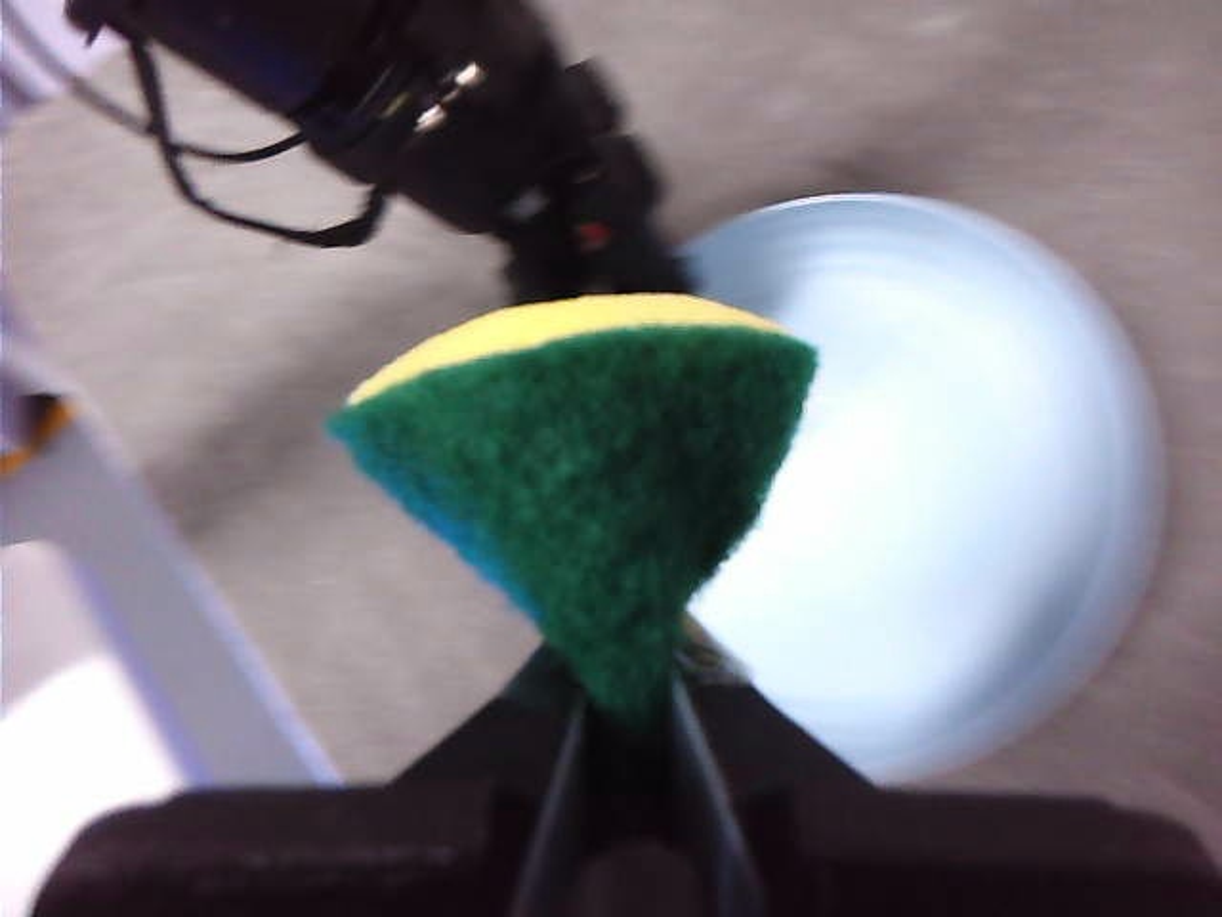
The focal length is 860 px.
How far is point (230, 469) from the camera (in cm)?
42.3
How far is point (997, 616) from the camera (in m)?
0.309
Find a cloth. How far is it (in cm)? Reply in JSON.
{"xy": [594, 497], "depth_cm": 8.9}
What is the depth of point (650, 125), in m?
0.453
